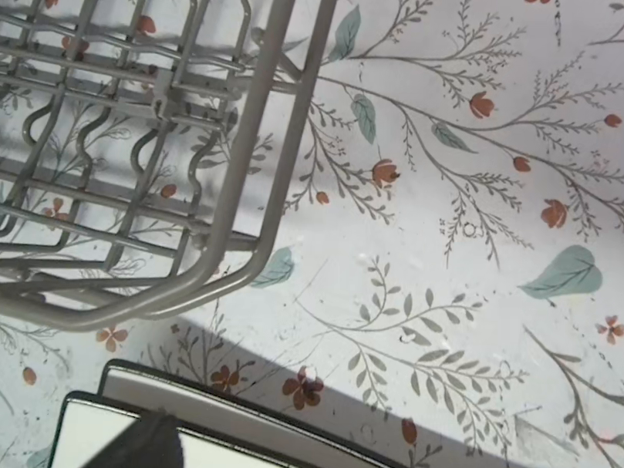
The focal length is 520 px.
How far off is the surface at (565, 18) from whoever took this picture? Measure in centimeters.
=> 21.1 centimeters from the camera.
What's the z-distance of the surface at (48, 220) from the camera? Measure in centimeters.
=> Estimated at 27.7 centimeters.
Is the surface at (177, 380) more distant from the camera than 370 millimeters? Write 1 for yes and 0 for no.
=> 0
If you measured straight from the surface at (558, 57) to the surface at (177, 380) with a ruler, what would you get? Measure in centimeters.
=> approx 20.9 centimeters
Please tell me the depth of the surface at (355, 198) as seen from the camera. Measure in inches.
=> Its depth is about 9.4 inches.
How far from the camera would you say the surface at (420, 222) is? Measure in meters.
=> Depth: 0.229 meters.
